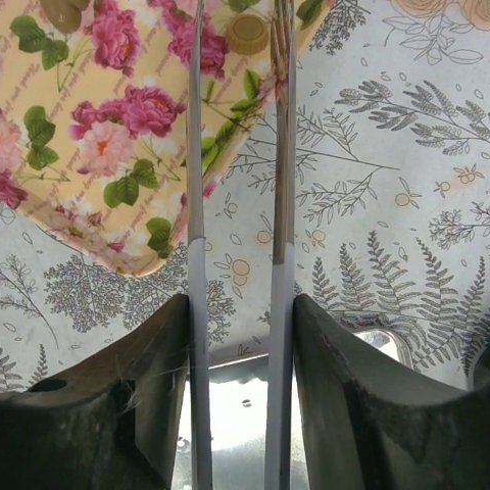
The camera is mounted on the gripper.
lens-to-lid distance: 25.5 centimetres
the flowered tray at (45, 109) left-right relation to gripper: Left
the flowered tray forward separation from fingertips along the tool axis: 15.0 centimetres
